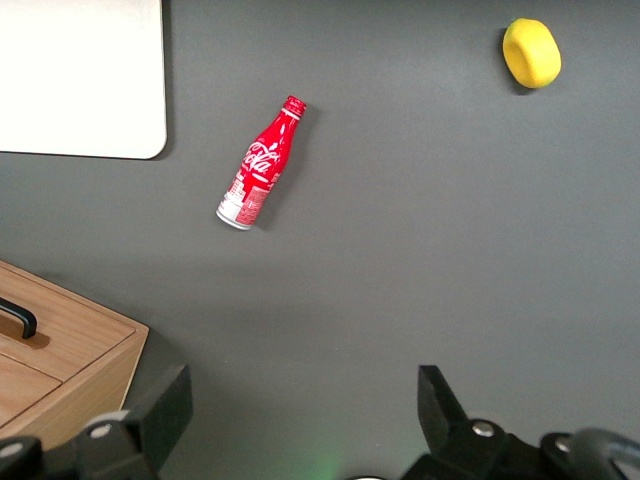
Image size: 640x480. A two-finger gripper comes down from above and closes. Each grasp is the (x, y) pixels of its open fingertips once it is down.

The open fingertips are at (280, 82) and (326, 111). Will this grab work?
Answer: No

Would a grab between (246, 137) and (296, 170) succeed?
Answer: Yes

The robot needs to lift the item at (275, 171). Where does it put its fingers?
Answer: [[243, 150], [287, 177]]

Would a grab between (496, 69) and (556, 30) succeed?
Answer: Yes

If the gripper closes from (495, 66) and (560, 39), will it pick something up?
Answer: Yes

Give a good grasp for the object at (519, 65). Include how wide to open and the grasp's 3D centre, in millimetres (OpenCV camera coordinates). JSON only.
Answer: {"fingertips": [[496, 65], [559, 43]], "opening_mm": 78, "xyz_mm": [252, -231, 474]}

